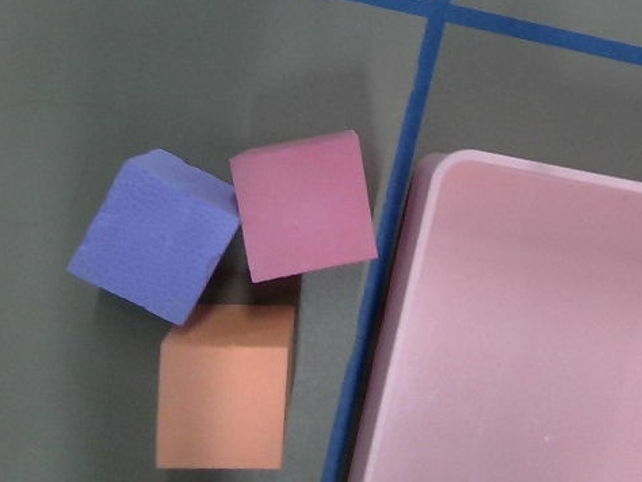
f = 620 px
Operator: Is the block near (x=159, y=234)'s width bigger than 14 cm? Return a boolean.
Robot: false
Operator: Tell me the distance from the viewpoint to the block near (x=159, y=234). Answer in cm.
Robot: 29
